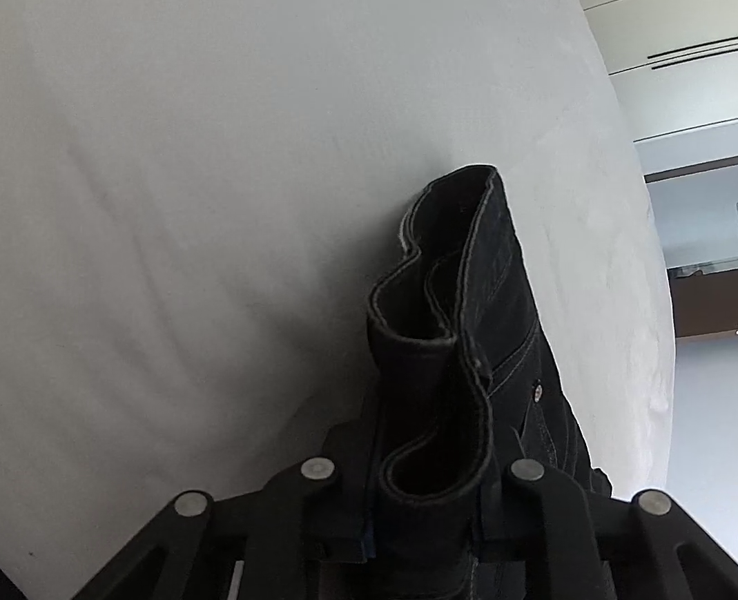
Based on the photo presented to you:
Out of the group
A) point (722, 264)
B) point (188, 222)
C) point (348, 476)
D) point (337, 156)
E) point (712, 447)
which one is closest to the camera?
point (348, 476)

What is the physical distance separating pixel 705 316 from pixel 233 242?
3.01 metres

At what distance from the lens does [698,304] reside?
89.60 inches

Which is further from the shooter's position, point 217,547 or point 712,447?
point 712,447

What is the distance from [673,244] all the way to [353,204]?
3937 millimetres

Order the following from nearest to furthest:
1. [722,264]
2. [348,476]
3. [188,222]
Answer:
1. [348,476]
2. [188,222]
3. [722,264]

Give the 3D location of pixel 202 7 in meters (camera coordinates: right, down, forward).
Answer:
(-0.067, -0.108, 0.125)

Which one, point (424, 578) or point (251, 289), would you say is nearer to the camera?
point (424, 578)

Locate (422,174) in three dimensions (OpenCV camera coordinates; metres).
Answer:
(0.027, -0.065, 0.213)

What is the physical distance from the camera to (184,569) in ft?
0.19

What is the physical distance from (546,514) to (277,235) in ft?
0.39

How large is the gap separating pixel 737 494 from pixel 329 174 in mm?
2141

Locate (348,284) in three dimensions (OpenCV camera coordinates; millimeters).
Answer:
(-8, -6, 167)

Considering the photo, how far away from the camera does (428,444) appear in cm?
9.3

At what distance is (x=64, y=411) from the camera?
87 millimetres

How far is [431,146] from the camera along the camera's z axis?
0.22 metres

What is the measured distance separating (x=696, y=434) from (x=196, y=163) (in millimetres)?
2420

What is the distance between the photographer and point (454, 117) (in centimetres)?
25.1

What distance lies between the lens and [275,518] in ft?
0.23

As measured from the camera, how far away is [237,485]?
0.396 feet

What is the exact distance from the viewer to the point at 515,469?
81 millimetres

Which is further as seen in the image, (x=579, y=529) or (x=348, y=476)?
(x=348, y=476)

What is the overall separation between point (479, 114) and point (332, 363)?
0.22 m
